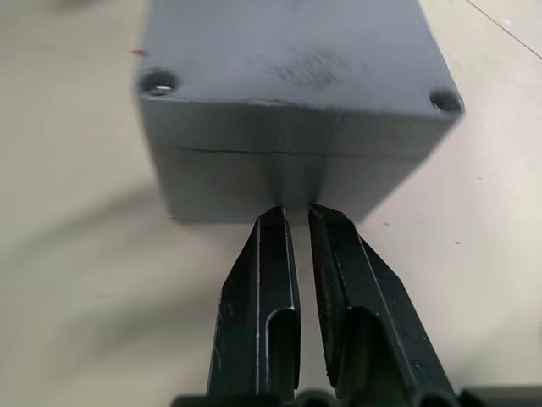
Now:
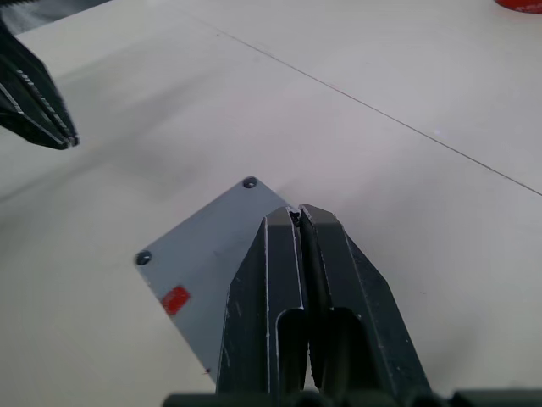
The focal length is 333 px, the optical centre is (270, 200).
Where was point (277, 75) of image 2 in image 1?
out of view
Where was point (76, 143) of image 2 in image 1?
out of view
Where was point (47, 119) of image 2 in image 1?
out of view
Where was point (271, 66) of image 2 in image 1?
out of view
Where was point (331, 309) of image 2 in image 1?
on the gripper
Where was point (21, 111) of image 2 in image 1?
out of view
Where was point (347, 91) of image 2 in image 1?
out of view
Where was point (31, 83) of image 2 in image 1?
out of view
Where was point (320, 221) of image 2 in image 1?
on the gripper
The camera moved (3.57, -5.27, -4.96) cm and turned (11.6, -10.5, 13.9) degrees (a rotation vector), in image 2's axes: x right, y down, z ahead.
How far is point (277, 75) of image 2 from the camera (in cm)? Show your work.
Match in image 1: out of view, so can't triangulate
Depth ≈ 33.6 cm
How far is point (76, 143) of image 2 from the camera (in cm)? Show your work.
Match in image 1: out of view, so can't triangulate
Depth ≈ 13.6 cm
